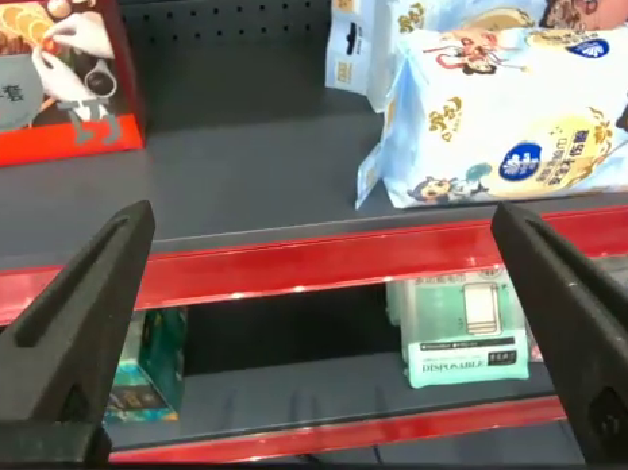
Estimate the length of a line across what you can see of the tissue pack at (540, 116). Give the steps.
Physical size ≈ 10.5 cm
Opposite edges: (535, 29), (545, 196)
Apparent size = √((545 - 535)² + (196 - 29)²) = 167 px
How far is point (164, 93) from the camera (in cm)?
42.2
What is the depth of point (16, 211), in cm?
32.3
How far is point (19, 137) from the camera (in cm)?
34.1
